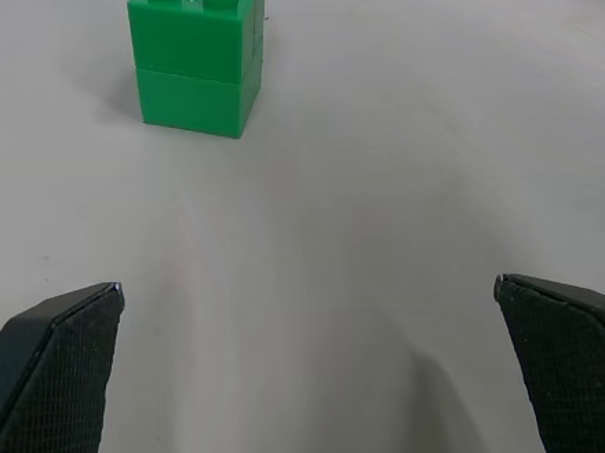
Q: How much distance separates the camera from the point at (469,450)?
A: 11.3 centimeters.
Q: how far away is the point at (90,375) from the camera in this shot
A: 7.9 centimeters.
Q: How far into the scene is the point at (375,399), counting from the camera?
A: 12.0 centimeters.
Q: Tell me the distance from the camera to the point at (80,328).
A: 7.6 centimeters.
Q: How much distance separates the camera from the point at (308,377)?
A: 12.2 centimeters.
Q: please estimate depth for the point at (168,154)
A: 17.9 centimeters.
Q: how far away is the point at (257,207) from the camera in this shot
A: 16.3 centimeters.
